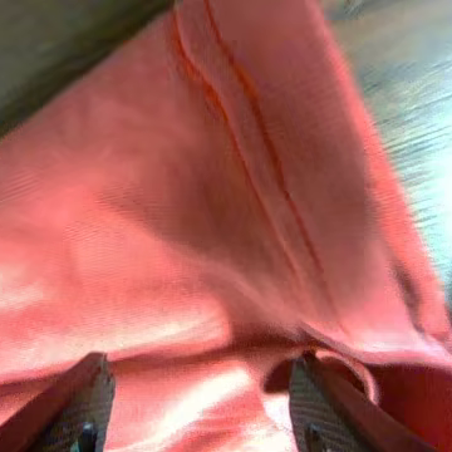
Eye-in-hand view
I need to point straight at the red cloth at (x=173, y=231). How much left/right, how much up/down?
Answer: 0.3 in to the left, 1.0 in up
